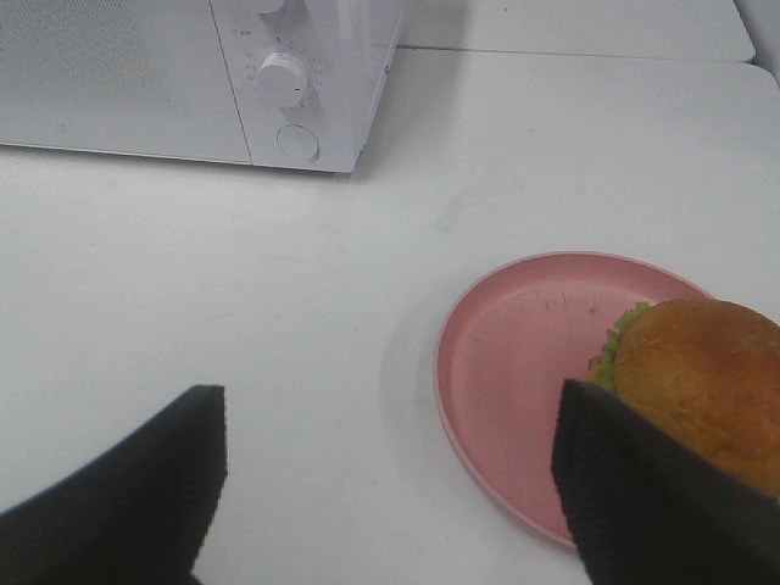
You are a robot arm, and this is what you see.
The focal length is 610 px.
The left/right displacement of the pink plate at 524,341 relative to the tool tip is 10.0 cm to the right.
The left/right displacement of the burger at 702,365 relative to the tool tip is 15.3 cm to the right.
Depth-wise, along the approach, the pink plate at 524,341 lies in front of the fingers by 27.7 cm.
